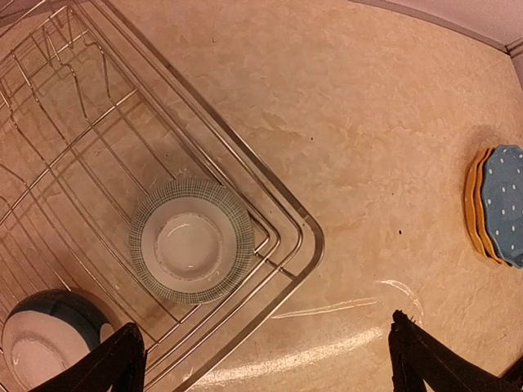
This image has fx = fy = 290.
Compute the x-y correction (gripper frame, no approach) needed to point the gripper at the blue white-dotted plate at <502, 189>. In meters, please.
0.369 m right, 0.052 m down
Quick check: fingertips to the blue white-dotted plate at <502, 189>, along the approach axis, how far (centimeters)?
24.4 cm
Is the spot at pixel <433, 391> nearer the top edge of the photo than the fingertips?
no
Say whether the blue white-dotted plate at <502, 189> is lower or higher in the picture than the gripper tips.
higher
